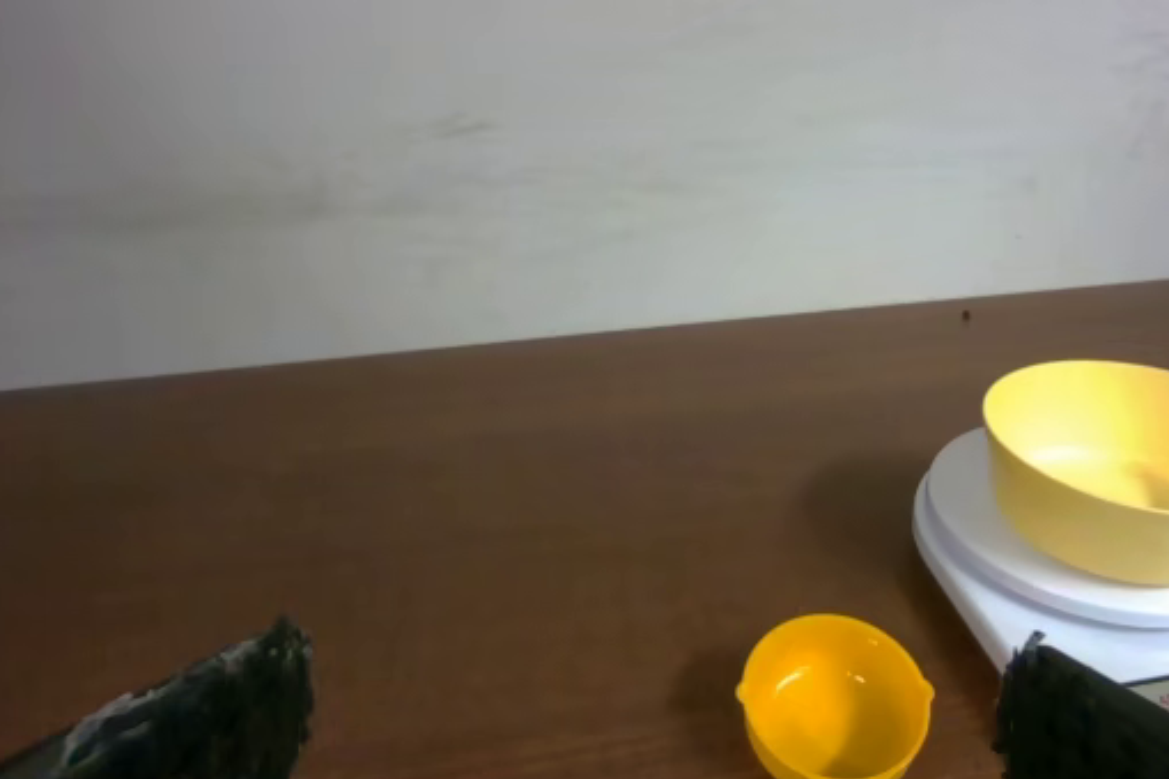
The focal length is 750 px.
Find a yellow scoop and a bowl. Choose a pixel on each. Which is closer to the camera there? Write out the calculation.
Yellow scoop: pixel (832, 690), depth ≈ 28.0 cm
Bowl: pixel (1154, 469), depth ≈ 34.9 cm
Compare the depths: 28.0 < 34.9
Answer: yellow scoop
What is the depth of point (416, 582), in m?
0.368
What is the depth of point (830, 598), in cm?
34.8
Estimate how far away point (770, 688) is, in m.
0.276
